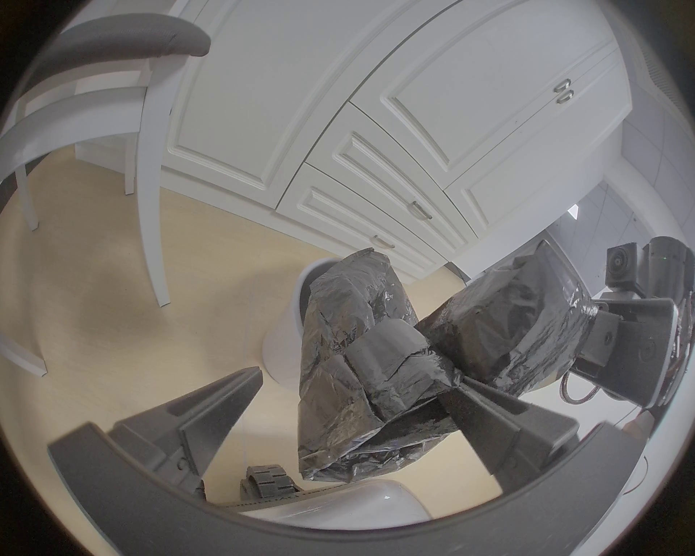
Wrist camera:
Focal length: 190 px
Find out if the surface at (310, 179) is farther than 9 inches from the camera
Yep
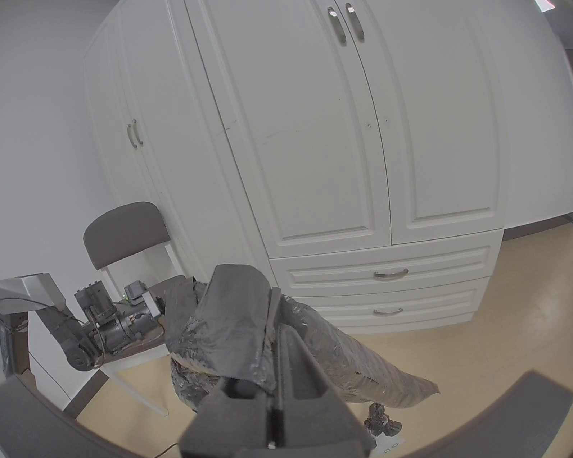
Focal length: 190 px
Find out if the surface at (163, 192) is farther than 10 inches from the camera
Yep
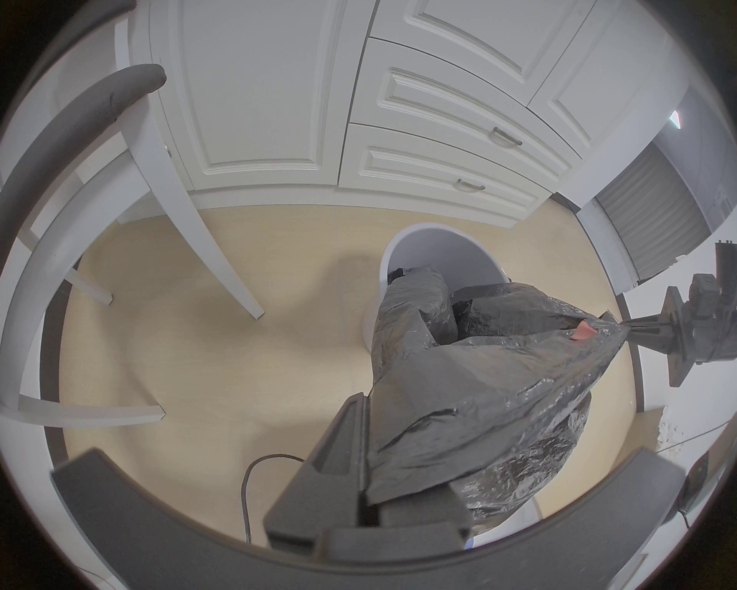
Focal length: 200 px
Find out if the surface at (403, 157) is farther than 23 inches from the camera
Nope
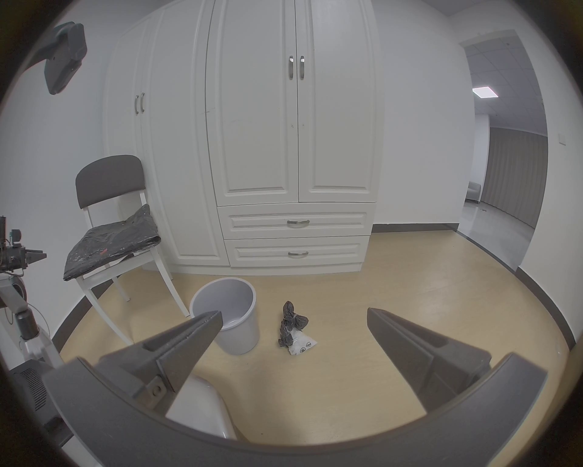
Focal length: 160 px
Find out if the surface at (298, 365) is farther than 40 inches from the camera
Nope
